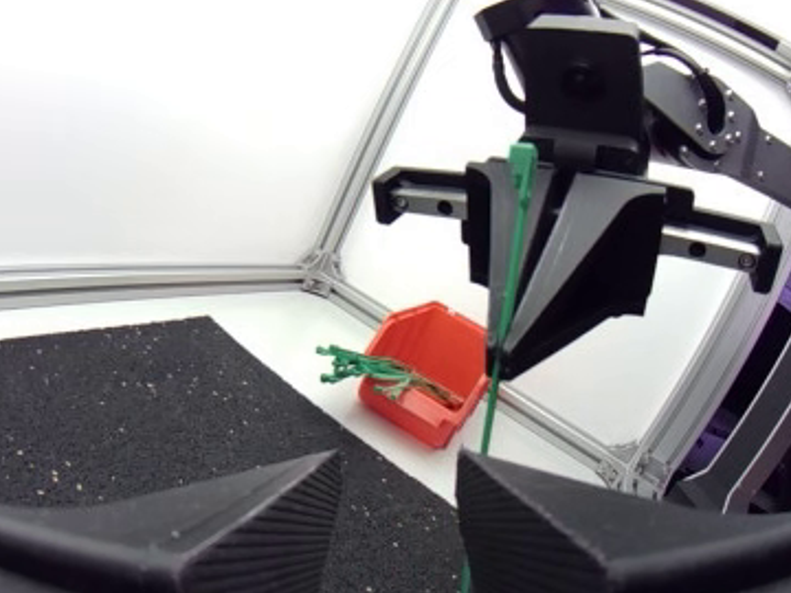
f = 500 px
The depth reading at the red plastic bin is 0.792 metres.
